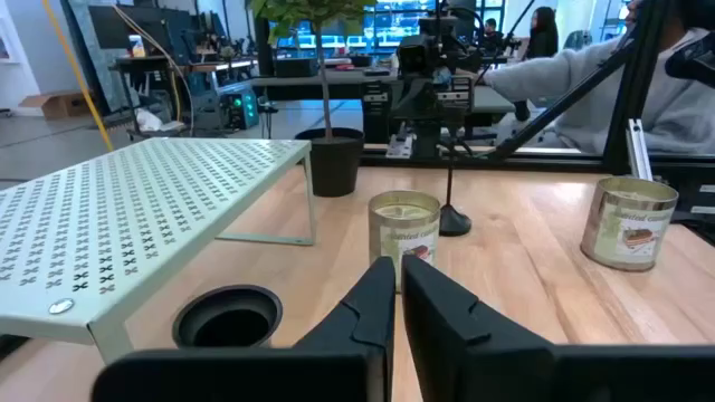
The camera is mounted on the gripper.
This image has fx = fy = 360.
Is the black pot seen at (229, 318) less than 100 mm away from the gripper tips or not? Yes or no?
yes
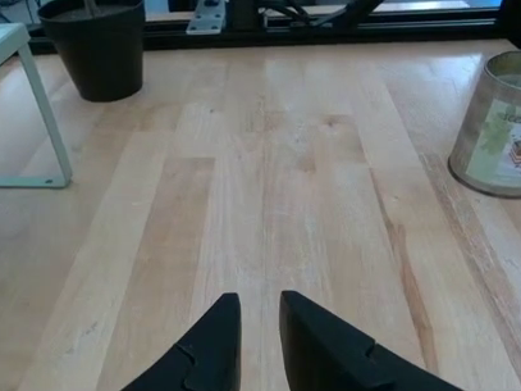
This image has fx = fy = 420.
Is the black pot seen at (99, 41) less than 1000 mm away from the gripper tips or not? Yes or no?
yes
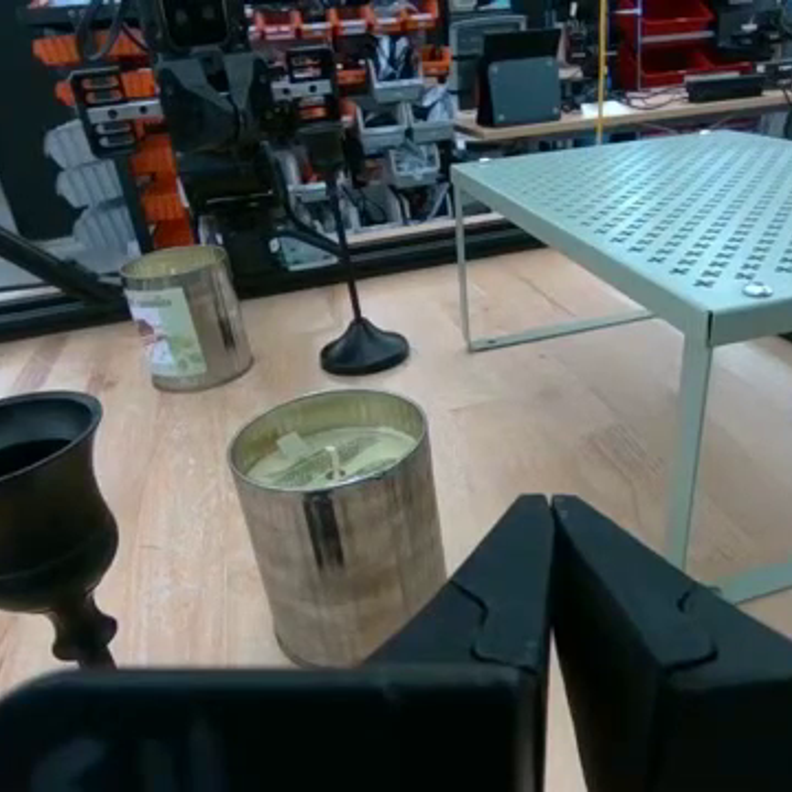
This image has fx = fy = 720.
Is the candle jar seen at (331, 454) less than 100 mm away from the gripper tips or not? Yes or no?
no
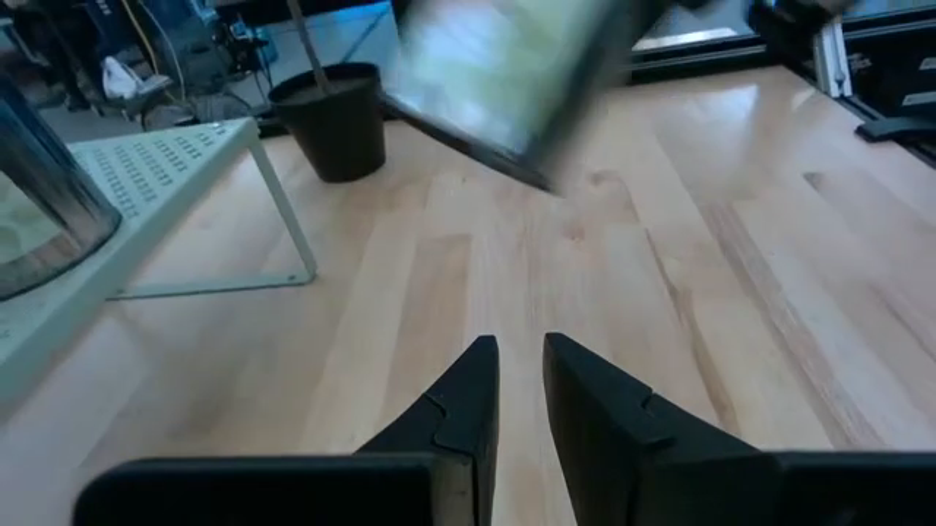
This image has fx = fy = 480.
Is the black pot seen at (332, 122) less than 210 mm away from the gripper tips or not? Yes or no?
no
